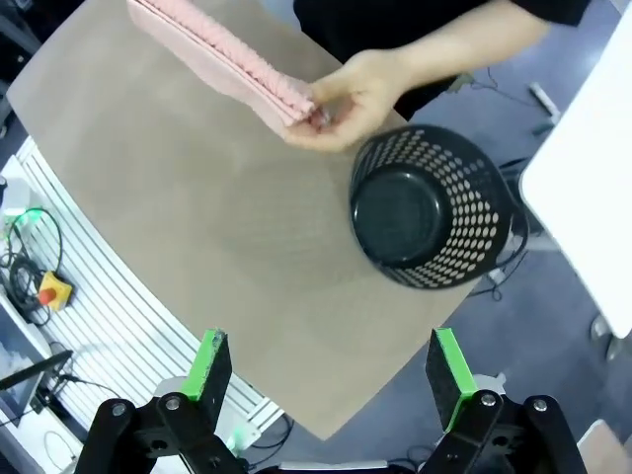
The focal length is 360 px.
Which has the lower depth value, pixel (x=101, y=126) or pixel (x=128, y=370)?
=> Looks like pixel (x=101, y=126).
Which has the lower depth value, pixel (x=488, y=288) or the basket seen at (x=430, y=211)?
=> Looks like the basket seen at (x=430, y=211).
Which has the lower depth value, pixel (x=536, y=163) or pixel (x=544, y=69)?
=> Looks like pixel (x=536, y=163).
